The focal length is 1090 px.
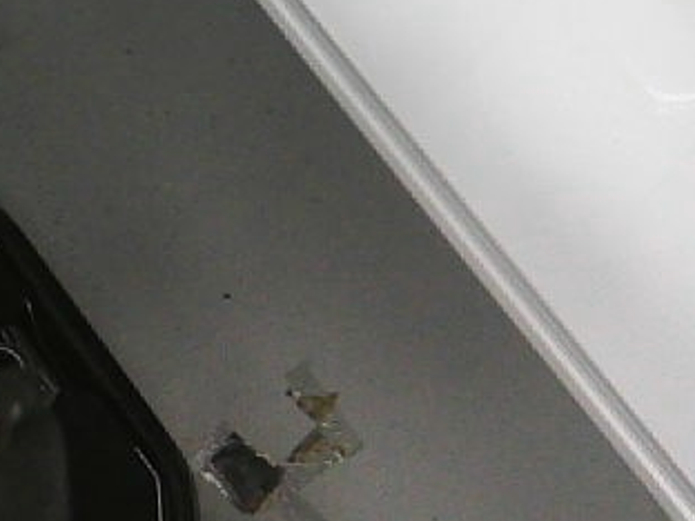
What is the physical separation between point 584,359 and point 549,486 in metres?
0.698

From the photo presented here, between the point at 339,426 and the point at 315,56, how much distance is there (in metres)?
0.689

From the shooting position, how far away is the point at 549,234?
384mm

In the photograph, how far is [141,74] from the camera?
1088 mm

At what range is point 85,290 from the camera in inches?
41.66

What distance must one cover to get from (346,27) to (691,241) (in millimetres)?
146

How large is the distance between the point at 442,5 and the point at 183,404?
2.434 ft

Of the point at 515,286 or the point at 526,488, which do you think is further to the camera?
the point at 526,488

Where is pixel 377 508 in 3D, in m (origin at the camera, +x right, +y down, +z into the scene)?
(0.028, 0.228, 1.053)

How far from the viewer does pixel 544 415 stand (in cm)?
107.4

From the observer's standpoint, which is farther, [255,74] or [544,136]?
[255,74]

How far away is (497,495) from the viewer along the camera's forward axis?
1062mm

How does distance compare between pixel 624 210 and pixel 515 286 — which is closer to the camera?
pixel 624 210

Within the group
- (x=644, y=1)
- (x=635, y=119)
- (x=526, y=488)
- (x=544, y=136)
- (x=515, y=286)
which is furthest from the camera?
(x=526, y=488)

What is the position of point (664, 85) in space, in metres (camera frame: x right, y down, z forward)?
(0.097, -0.053, 0.330)

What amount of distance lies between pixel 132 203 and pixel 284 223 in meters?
0.148

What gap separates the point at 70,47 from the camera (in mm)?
1086

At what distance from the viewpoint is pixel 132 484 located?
943 millimetres

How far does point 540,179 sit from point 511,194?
1.5 centimetres

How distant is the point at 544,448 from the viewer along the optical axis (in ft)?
3.511

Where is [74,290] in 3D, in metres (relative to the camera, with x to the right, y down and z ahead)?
(-0.258, 0.027, 1.056)

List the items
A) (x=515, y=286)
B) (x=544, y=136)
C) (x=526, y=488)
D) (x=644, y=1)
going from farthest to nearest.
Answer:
(x=526, y=488), (x=515, y=286), (x=544, y=136), (x=644, y=1)

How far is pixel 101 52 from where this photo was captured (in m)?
1.088
